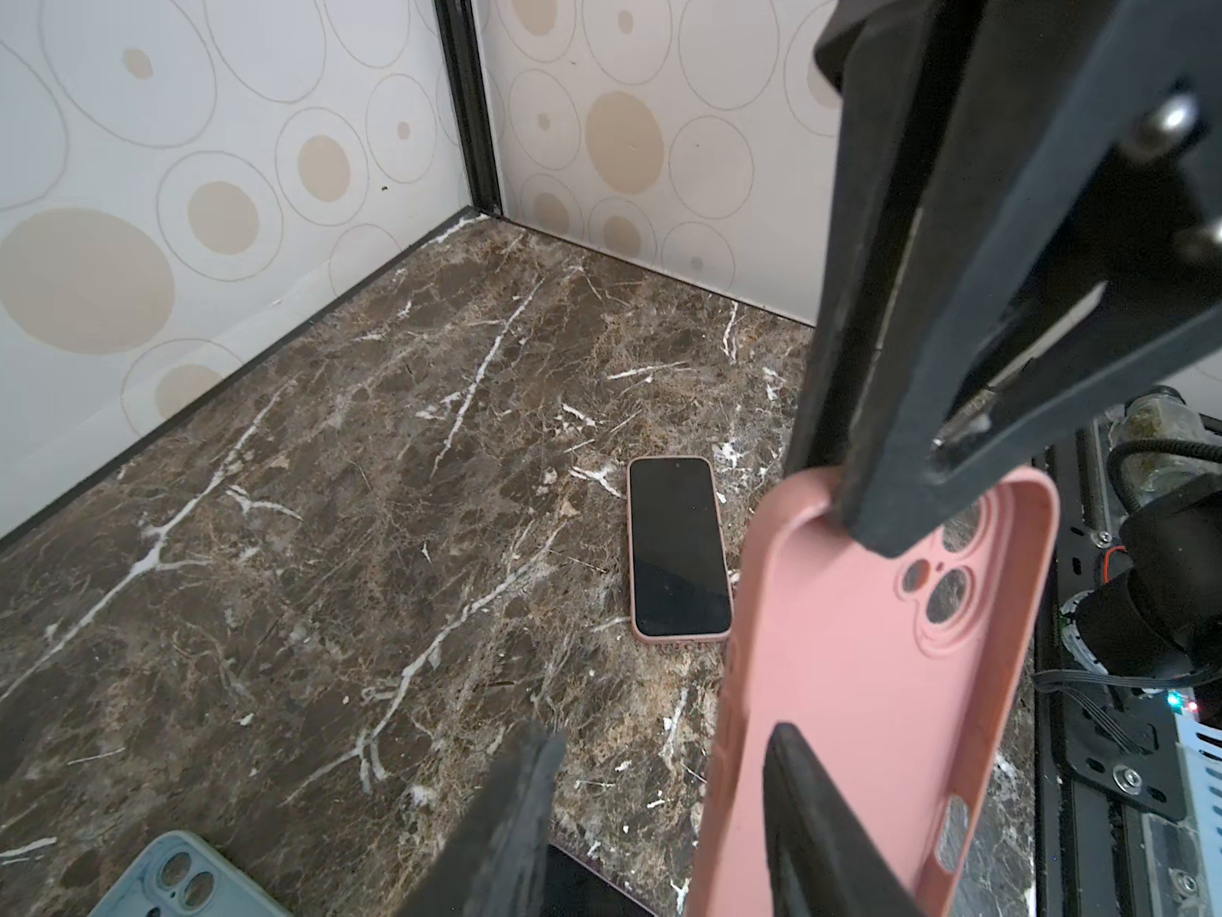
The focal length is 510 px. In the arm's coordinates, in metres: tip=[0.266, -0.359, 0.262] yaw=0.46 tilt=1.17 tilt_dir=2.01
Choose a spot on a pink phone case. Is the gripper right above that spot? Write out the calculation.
Pink phone case: pixel (691, 638)
Spot straight below the gripper: (630, 867)
Gap right in the picture ≈ 0.039 m
Gap up in the picture ≈ 0.119 m
Picture right, in the arm's axes = (cos(yaw), sin(yaw)) = (cos(0.46), sin(0.46)) = (0.896, 0.444)
Picture up, in the arm's axes = (-sin(yaw), cos(yaw)) = (-0.444, 0.896)
Move = gap right × picture right + gap up × picture up = 0.039 × (0.896, 0.444) + 0.119 × (-0.444, 0.896) = (-0.018, 0.124) m
Goal = tip + move = (0.266, -0.359) + (-0.018, 0.124) = (0.248, -0.235) m
Distance to move = √((-0.018)² + 0.124²) = 0.125 m
Lined up (within 0.02 m)? 0.125 ≥ 0.02, so no
